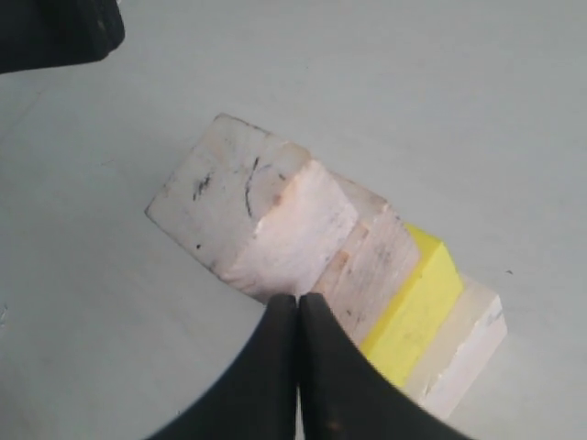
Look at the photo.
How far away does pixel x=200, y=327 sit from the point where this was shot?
about 379 mm
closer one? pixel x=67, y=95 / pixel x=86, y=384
pixel x=86, y=384
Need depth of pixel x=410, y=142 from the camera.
about 375 mm
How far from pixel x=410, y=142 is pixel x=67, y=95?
about 529 mm
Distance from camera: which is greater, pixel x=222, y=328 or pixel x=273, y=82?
pixel x=273, y=82
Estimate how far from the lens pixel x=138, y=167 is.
about 517 mm
